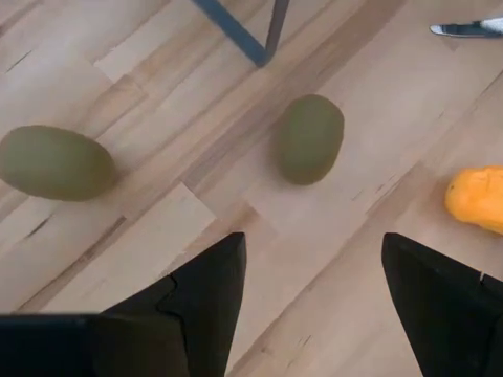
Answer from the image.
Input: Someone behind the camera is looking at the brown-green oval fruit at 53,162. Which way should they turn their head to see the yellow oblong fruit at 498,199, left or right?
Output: right
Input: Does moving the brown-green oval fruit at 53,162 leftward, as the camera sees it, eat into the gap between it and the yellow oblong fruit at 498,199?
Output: no
